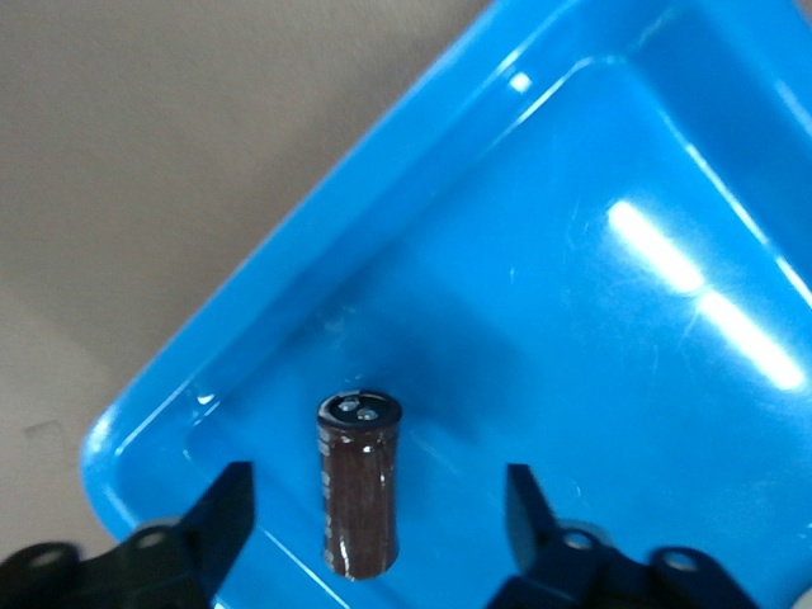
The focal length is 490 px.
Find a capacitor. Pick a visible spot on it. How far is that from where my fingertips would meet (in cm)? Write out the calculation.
Where the fingertips would meet: at (379, 495), depth ~ 16.4 cm
Capacitor: at (358, 485), depth ~ 16.2 cm
Forward = object depth - fingertip depth = 16.2 - 16.4 = -0.2 cm
Right of the fingertips ~ -0.7 cm
Down from the fingertips ~ -0.4 cm
Straight-line distance = sqrt(forward**2 + right**2 + down**2) = sqrt((-0.2)**2 + (-0.7)**2 + (-0.4)**2) = 0.8 cm
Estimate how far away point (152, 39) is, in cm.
16.0
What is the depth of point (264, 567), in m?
0.20
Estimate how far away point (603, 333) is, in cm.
16.5
